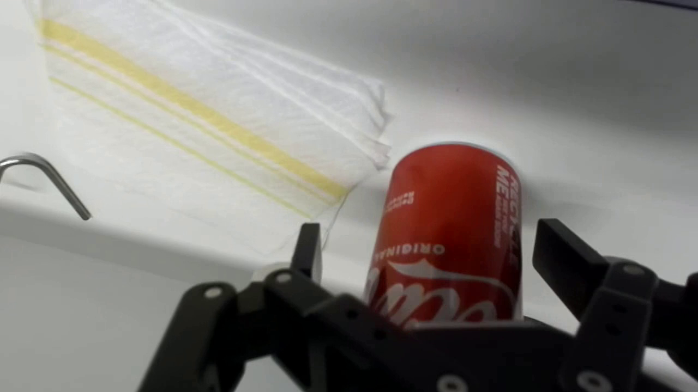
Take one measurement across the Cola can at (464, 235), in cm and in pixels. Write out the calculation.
Physical size ≈ 5.4 cm
Edges: (377, 235), (521, 235)
Apparent size = 521 − 377 = 144 px
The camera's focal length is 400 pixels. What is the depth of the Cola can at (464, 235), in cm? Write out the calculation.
Depth = focal length × physical size / apparent size = 400 × 5.4 / 144 = 15.0 cm
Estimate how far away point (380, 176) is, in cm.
19.0
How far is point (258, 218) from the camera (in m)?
0.252
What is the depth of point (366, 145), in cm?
17.6
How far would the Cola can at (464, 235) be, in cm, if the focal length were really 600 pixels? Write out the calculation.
Depth = focal length × physical size / apparent size = 600 × 5.4 / 144 = 22.5 cm
